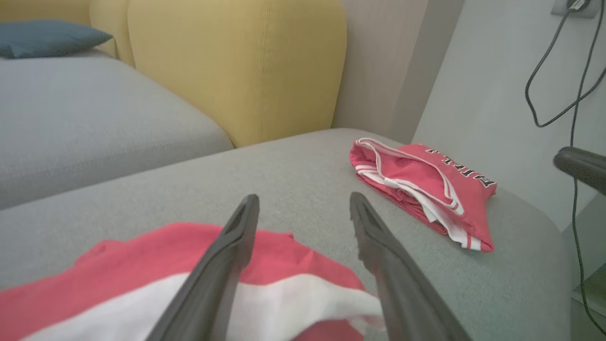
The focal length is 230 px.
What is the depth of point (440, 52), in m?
0.674
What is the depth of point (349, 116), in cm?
72.2
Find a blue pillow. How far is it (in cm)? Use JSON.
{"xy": [49, 45], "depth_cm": 97.6}
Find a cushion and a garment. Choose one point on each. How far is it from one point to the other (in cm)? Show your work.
Cushion: at (503, 289), depth ≈ 22.6 cm
Garment: at (438, 190), depth ≈ 30.0 cm
Gap across the image ≈ 10.2 cm
Depth gap = 30.0 − 22.6 = 7.4 cm
Straight-line distance = √(gap across the image² + depth gap²) = √(10.2² + 7.4²) = 12.6 cm
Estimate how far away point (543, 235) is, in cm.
30.9
